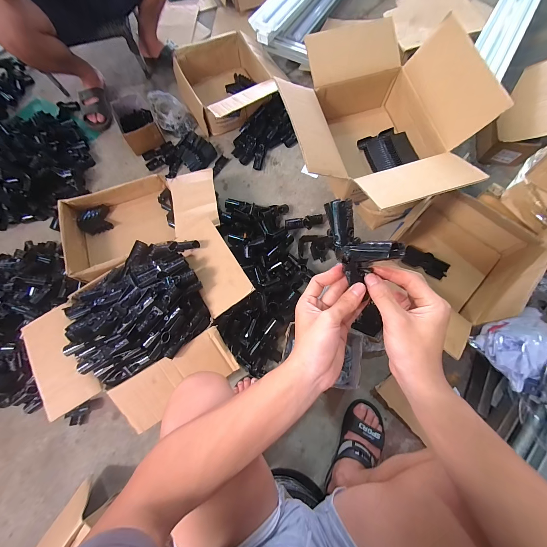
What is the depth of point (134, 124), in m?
0.971
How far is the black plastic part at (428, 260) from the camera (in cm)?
77.3
